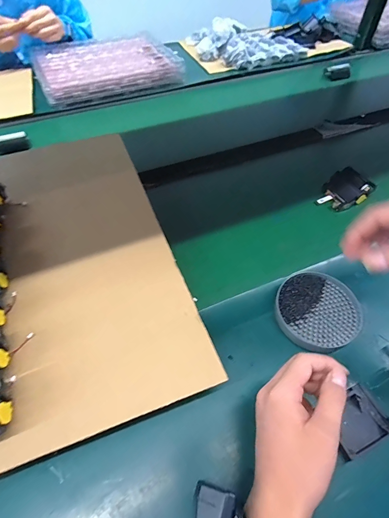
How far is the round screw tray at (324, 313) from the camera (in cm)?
44.6
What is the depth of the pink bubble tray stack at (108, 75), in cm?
90.4
